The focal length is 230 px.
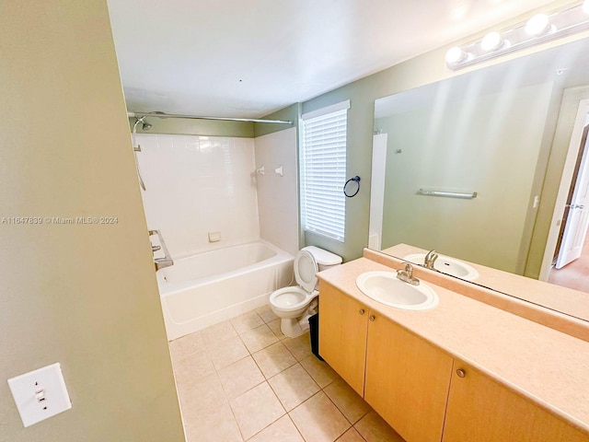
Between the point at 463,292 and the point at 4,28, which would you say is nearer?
the point at 4,28

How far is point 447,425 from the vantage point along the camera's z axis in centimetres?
101

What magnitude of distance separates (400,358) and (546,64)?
1.56 metres

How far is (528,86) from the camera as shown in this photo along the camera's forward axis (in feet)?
3.67

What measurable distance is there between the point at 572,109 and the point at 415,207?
2.70ft

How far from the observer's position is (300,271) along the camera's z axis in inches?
98.0

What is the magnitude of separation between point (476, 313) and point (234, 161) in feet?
10.1

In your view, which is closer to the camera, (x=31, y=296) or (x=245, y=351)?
(x=31, y=296)

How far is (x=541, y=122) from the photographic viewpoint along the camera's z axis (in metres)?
1.09

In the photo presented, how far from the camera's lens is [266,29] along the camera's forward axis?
1.15 m

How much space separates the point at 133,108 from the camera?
97.0 inches

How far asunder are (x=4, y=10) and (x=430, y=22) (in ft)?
4.95

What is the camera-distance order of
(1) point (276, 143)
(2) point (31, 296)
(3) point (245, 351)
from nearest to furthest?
(2) point (31, 296) → (3) point (245, 351) → (1) point (276, 143)

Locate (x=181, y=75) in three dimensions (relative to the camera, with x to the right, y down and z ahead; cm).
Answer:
(-81, -105, 166)

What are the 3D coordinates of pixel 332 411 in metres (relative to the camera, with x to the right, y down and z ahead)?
(0.25, 1.25, 1.53)

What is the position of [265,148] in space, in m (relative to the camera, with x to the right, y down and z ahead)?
(-0.39, -0.98, 3.14)

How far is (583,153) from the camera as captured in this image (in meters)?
1.05

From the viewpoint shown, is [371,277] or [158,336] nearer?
[158,336]

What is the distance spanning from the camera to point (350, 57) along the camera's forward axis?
1.48 m

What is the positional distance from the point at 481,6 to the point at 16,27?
5.22 feet

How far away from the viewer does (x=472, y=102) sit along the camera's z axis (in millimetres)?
1289

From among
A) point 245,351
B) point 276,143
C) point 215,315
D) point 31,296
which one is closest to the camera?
point 31,296

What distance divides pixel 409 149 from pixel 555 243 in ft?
2.98
